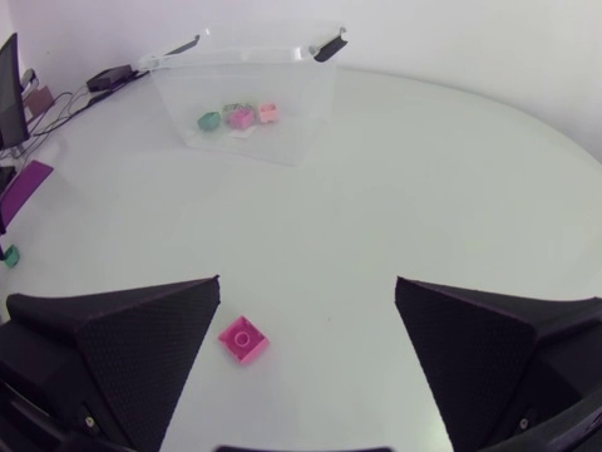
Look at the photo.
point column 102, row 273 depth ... 31 centimeters
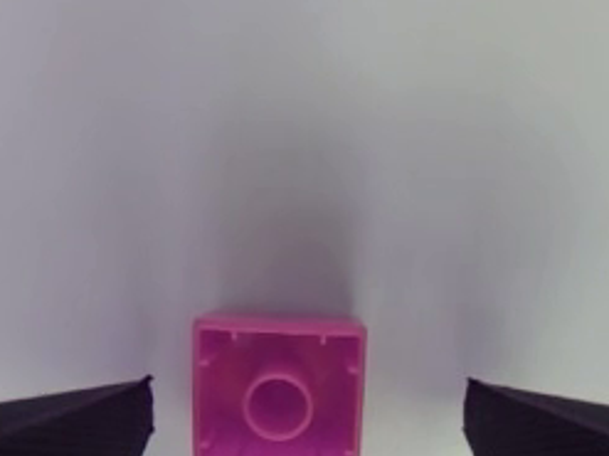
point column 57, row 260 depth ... 13 centimeters
